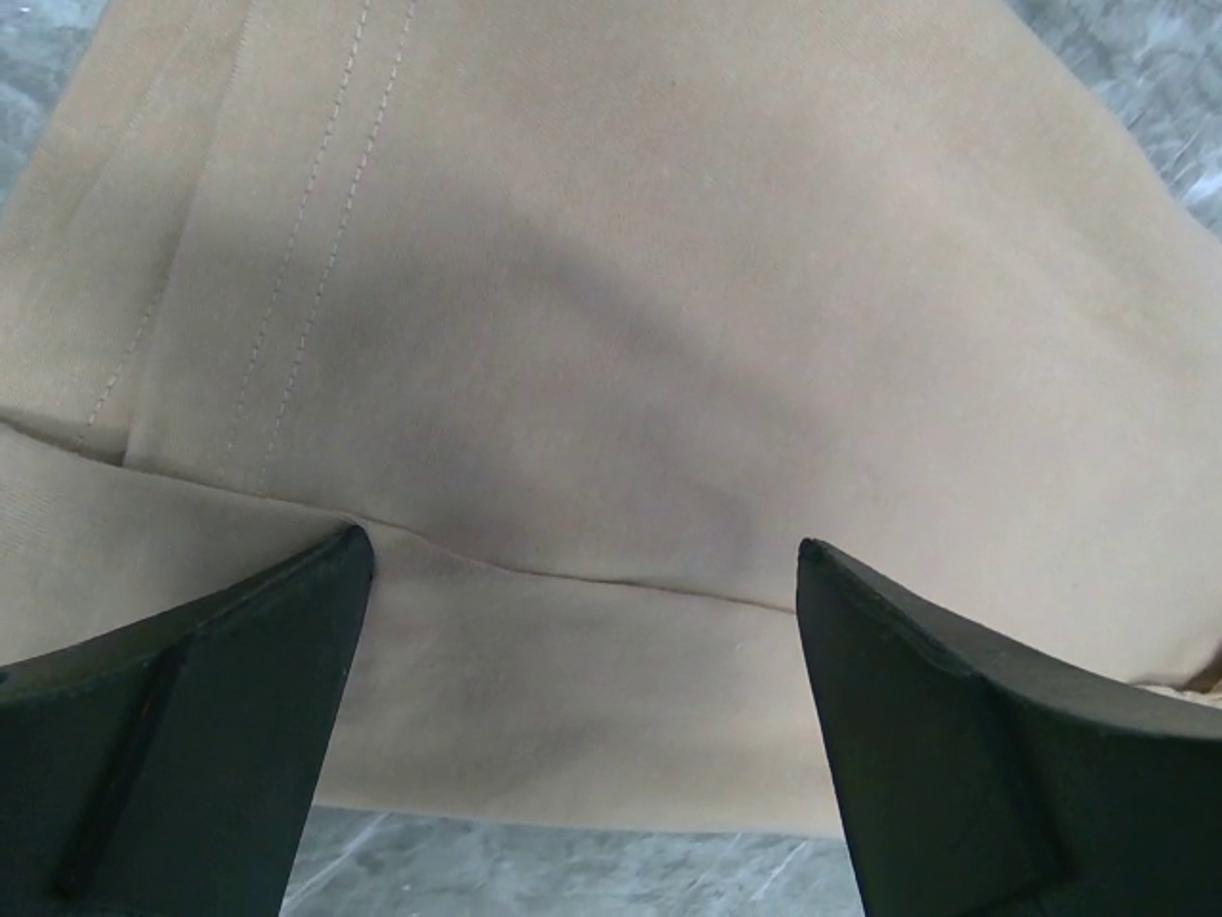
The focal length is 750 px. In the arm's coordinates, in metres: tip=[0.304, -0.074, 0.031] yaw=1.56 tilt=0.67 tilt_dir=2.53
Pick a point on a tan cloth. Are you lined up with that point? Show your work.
Tan cloth: pixel (608, 300)
Going straight down, the gripper lands at: (547, 517)
Error right in the image ≈ 0.015 m
Error up in the image ≈ 0.046 m
Image right, in the arm's axes = (cos(yaw), sin(yaw)) = (cos(1.56), sin(1.56)) = (0.011, 1.000)
Image up, in the arm's axes = (-sin(yaw), cos(yaw)) = (-1.000, 0.011)
Move = error right × image right + error up × image up = 0.015 × (0.011, 1.000) + 0.046 × (-1.000, 0.011) = (-0.046, 0.016) m
Target = tip + move = (0.304, -0.074) + (-0.046, 0.016) = (0.258, -0.058) m
Distance to move = √((-0.046)² + 0.016²) = 0.049 m
Lined up (within 0.02 m)? 0.049 ≥ 0.02, so no
